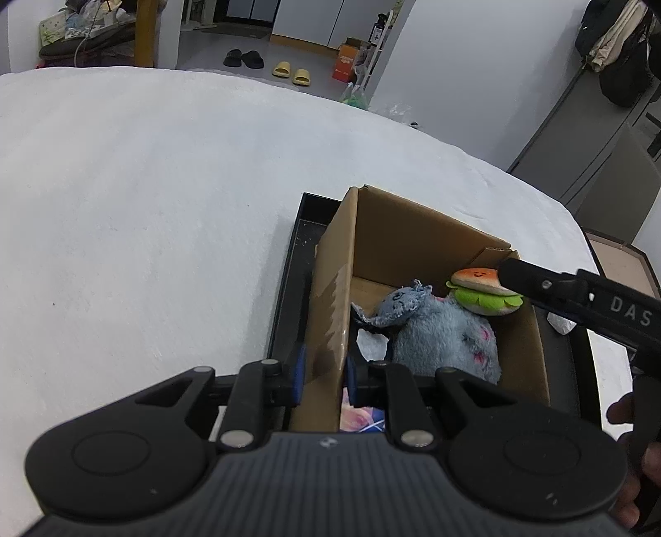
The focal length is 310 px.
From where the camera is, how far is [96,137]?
30.4cm

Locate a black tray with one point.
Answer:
(289, 289)

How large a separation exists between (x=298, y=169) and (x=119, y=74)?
476mm

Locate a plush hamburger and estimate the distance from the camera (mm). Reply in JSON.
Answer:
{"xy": [483, 291], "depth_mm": 202}

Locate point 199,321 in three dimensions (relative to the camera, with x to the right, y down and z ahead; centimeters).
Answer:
(-10.0, 3.5, 22.6)

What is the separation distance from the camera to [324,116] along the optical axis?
0.47 m

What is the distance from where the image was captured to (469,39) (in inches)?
38.28

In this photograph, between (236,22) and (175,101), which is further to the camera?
(236,22)

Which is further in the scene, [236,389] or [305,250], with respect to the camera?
[305,250]

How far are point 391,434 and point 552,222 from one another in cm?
68.1

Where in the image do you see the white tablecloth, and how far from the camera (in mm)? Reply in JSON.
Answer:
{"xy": [145, 207], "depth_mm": 269}

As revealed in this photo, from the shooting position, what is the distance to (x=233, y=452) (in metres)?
0.06

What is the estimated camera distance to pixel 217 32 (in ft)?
6.28

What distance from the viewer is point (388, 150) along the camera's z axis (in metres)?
0.47

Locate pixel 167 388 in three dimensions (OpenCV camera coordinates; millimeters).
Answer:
(-49, 35, 82)

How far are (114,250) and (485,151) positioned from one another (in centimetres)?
176.1

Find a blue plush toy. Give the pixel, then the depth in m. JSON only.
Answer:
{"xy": [438, 331], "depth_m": 0.196}

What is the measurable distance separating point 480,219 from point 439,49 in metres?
1.14

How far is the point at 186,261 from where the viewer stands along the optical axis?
9.90 inches

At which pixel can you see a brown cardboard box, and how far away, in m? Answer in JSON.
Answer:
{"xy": [397, 244], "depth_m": 0.242}

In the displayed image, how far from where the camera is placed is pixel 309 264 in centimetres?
28.0

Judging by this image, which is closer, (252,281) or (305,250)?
(252,281)
